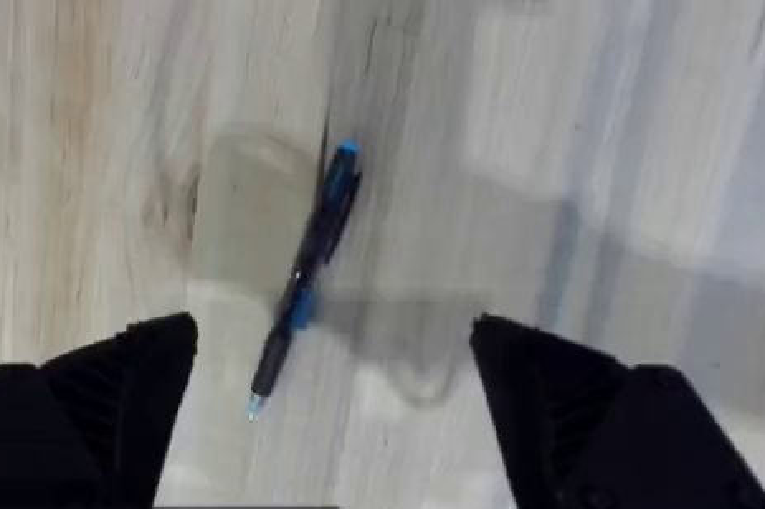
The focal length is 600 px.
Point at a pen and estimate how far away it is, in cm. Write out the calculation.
Position in the image: (341, 184)
Edges: (258, 412), (354, 144)
Apparent span = √((354 − 258)² + (412 − 144)²) = 285 px
True span ≈ 14.3 cm
Depth = focal length × true span ÷ apparent span = 600 × 14.3 ÷ 285 = 30.1 cm
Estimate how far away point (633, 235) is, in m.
0.272
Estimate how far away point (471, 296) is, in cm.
28.7
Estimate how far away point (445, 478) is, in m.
0.309
